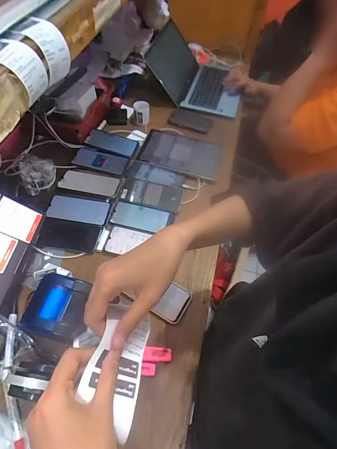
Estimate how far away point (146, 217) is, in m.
0.70
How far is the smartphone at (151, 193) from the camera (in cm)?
73.3
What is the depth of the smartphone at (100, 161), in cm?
79.8
